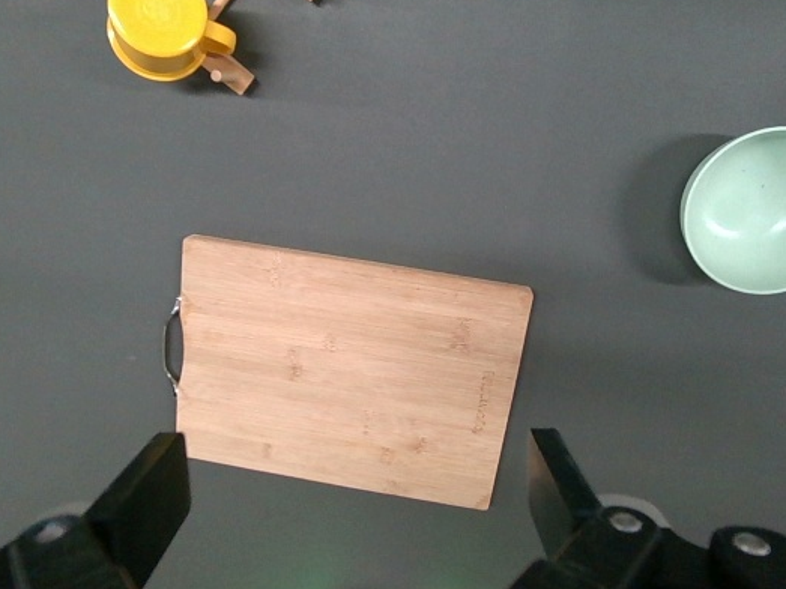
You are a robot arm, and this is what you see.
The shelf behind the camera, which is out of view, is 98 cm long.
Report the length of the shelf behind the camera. The shelf behind the camera is 98 cm long.
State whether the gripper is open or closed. The gripper is open.
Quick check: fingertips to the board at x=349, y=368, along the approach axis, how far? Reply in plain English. 395 millimeters ahead.
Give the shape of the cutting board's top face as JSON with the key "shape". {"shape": "rectangle"}
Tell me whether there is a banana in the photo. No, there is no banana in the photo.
